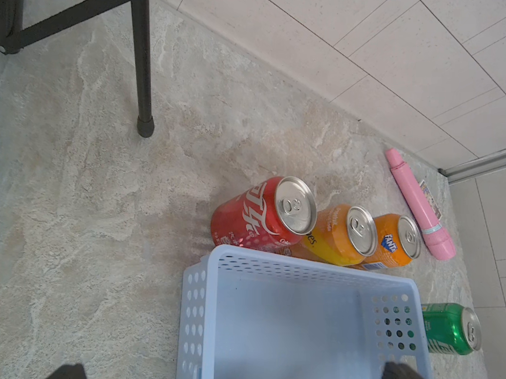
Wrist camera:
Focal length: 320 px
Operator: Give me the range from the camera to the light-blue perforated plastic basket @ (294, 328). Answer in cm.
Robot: 39.5 centimetres, roughly.
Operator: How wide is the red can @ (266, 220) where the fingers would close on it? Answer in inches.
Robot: Maybe 2.4 inches.
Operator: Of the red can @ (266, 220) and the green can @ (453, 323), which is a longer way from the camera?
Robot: The green can is deeper.
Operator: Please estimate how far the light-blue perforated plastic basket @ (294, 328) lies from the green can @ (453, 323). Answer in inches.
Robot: Roughly 8.5 inches.
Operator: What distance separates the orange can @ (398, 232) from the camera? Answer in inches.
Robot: It's 15.2 inches away.
